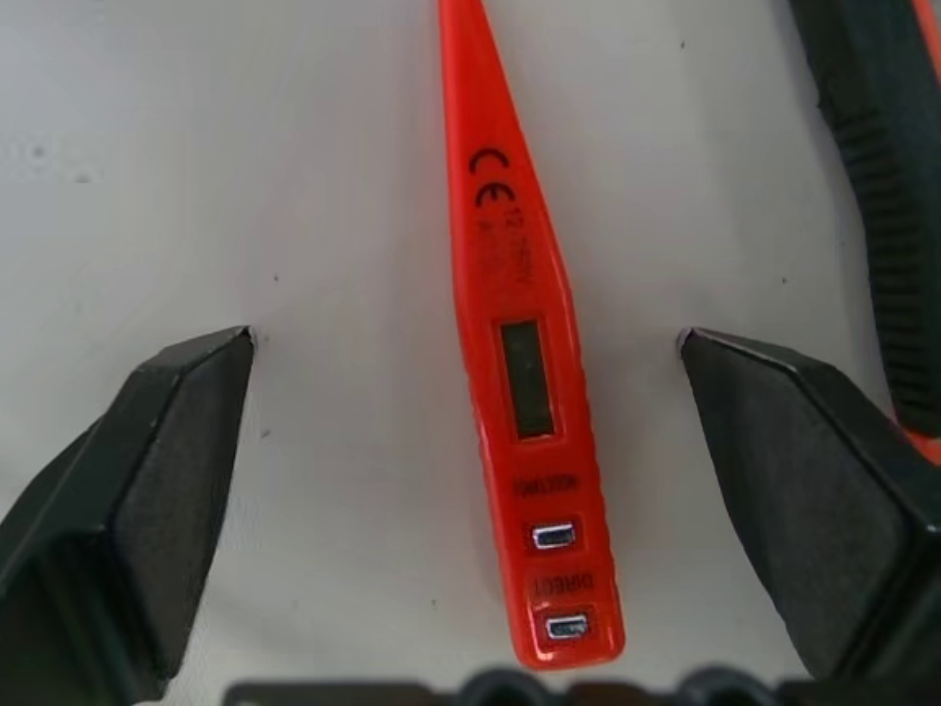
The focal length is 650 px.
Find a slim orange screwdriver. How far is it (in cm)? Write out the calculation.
Pixel: (518, 330)
Opposite edges: (457, 303), (568, 283)
Size in the image = sqrt((568 - 457)^2 + (303 - 283)^2) = 113 px
Physical size: about 1.6 cm
Depth = focal length * physical size / size in the image = 650 * 1.6 / 113 = 9.2 cm
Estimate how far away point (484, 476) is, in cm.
10.1
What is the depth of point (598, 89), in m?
0.096
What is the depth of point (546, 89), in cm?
9.6
